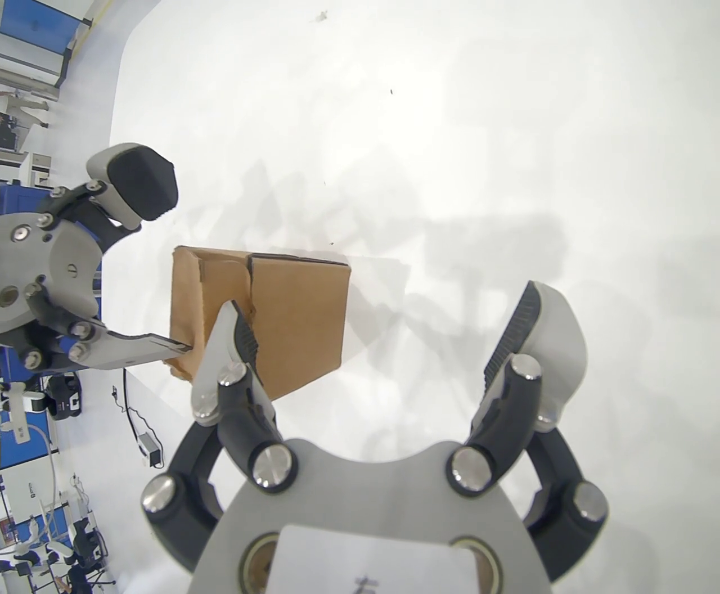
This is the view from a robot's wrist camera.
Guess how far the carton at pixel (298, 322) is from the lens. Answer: The camera is 15.6cm from the carton at pixel (298, 322).
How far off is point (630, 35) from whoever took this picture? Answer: 11.4cm.
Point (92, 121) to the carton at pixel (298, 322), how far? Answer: About 452.7cm apart.
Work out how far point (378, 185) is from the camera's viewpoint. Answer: Roughly 18.2cm.
